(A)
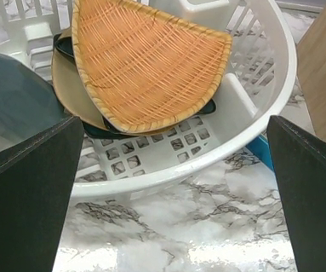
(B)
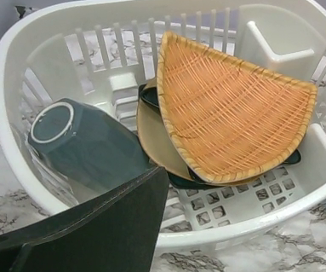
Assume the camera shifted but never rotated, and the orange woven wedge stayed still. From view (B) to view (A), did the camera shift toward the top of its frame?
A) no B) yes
A
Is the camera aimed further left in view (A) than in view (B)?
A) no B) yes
A
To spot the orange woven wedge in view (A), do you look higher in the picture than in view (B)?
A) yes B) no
A
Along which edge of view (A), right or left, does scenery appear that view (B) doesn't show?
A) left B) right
B
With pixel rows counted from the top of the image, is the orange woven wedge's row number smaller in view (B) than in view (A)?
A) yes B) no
B
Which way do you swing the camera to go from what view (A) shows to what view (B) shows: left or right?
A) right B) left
B
